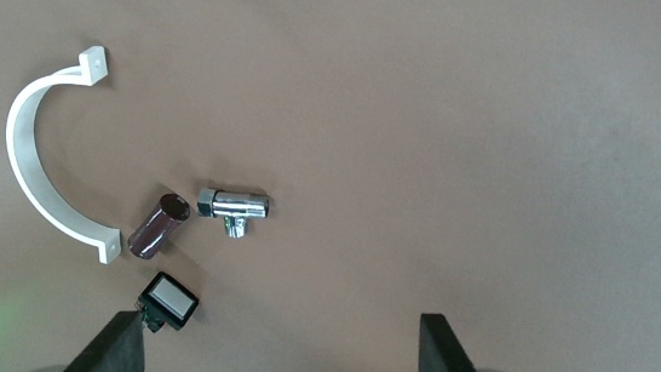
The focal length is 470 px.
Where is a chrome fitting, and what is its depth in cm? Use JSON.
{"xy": [234, 206], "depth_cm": 38.7}
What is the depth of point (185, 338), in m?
0.487
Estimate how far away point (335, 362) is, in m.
0.459
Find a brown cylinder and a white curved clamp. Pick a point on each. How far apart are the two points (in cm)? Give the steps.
Brown cylinder: at (157, 225), depth ≈ 40.4 cm
White curved clamp: at (26, 154), depth ≈ 42.0 cm
Gap across the image ≈ 14.0 cm
Depth gap = 42.0 - 40.4 = 1.6 cm
Straight-line distance = √(gap across the image² + depth gap²) = √(14.0² + 1.6²) = 14.1 cm
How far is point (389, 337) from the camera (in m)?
0.433
